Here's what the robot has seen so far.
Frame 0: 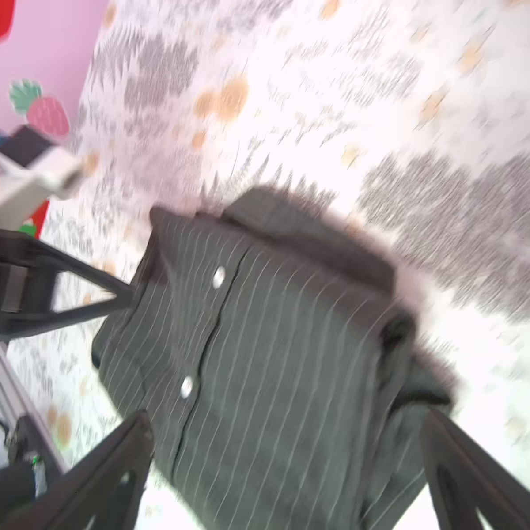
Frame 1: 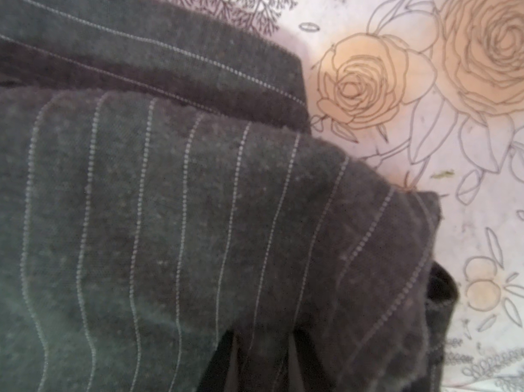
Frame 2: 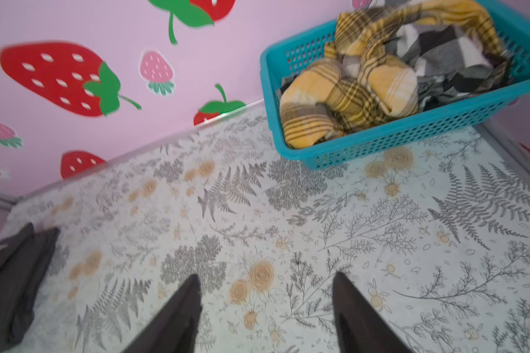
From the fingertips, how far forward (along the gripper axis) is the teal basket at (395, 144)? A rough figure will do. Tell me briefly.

Looks like 26 centimeters.

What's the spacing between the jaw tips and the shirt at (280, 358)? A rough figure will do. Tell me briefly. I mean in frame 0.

11 centimeters.

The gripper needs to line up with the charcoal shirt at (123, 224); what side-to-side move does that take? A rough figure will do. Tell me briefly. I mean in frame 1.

Approximately 4 centimeters to the left.

